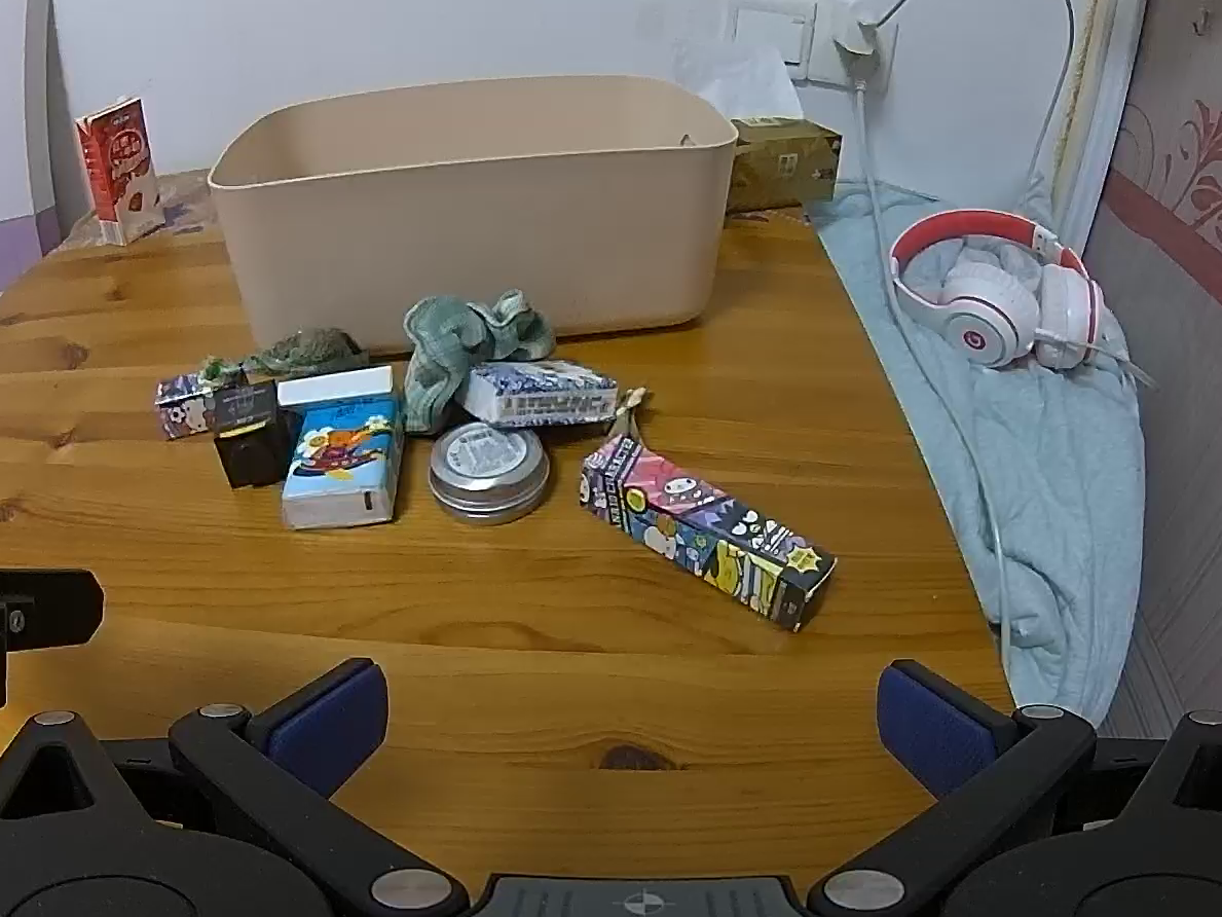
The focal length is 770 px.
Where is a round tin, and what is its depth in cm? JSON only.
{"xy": [486, 473], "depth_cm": 31.5}
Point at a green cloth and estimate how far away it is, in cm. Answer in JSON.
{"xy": [452, 333], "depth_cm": 33.3}
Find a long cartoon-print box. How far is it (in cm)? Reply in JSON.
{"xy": [669, 510], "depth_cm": 30.0}
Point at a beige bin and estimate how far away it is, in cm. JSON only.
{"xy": [584, 194], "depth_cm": 36.1}
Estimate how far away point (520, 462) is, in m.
0.322
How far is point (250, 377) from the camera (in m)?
0.378
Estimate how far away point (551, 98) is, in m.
0.500
